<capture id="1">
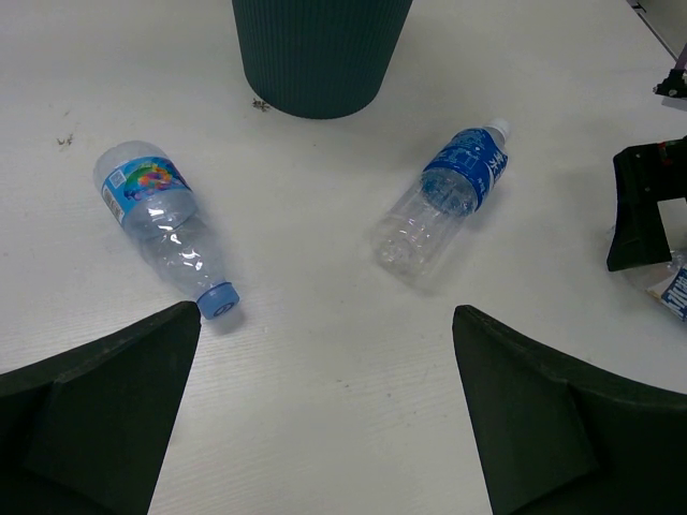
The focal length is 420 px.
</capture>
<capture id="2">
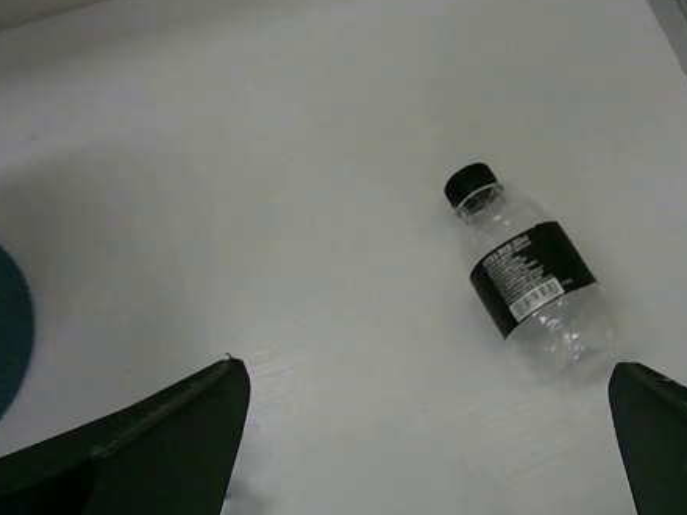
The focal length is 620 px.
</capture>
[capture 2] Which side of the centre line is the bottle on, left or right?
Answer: right
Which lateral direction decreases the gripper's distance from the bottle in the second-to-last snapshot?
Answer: left
